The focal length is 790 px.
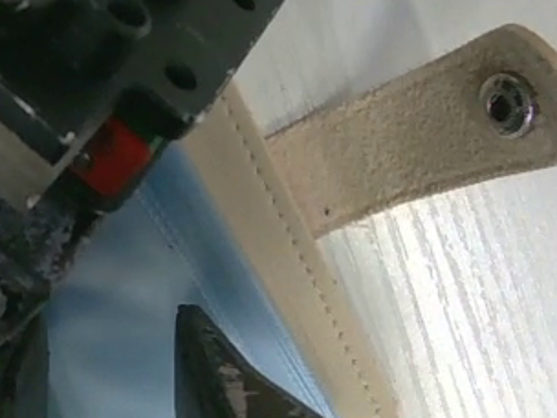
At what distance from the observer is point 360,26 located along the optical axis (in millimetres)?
150

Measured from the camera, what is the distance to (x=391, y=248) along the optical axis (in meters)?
0.157

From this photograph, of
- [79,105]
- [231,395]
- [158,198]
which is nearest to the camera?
[79,105]

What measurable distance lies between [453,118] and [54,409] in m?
0.090

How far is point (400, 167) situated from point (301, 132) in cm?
1.9

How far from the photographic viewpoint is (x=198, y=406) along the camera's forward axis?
107mm

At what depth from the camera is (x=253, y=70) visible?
15.0 centimetres

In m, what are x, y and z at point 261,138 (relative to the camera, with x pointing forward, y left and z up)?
(0.149, 0.004, 0.013)

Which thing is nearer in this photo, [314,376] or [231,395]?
[231,395]

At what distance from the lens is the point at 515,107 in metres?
0.123

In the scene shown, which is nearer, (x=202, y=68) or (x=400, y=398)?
(x=202, y=68)

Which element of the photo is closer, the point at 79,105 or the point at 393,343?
the point at 79,105

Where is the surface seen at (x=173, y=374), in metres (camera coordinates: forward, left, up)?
(0.148, 0.020, -0.031)

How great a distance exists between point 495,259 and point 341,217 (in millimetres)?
30

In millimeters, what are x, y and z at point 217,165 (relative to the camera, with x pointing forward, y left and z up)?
(146, 12, 8)

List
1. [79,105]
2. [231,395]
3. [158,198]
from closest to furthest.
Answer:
1. [79,105]
2. [231,395]
3. [158,198]

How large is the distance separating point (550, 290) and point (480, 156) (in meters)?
0.041

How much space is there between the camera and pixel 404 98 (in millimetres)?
142

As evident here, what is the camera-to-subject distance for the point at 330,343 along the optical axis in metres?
0.156

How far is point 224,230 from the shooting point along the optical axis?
147 mm

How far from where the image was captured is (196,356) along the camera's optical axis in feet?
0.380

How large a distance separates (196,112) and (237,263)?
0.261 ft
